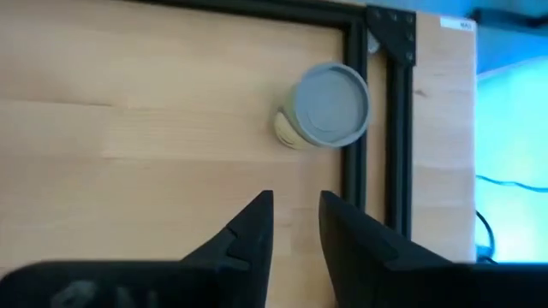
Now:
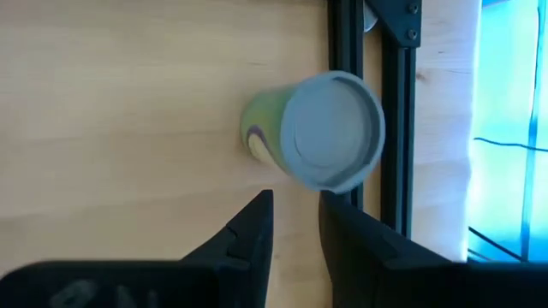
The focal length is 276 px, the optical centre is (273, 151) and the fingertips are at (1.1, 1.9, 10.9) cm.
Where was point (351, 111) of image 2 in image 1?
[347, 94]
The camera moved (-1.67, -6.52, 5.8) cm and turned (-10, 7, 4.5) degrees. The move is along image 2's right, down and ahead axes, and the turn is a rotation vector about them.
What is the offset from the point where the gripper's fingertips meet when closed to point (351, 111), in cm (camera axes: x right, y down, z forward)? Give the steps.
Same point in image 1: (347, 94)
Lens distortion: small
Without the rotation = (347, 94) rotated by (10, -7, -4.5) degrees = (308, 39)
Shift in y = 39 − 111 = -72 px
Pixels from centre = 39 − 151 = -112 px
Depth = (focal length × move down − pixels from centre × move ahead) ÷ shift = (276 × (-6.52) − (-112) × 5.8) ÷ (-72) = (-1799.52 − (-649.6)) ÷ (-72) = -1149.92 ÷ (-72) = 16.0 cm
Right of the camera = (x − centre x) × depth ÷ focal length = (351 − 273) × 16.0 ÷ 276 = 4.5 cm
Down from the camera = (y − centre y) × depth ÷ focal length = (111 − 151) × 16.0 ÷ 276 = -2.3 cm
From the fingertips = (right, down, depth) − fingertips = (4.5, -2.3, 16.0) − (1.1, 1.9, 10.9) = (3.4, -4.2, 5.1) cm
Between the fingers? no
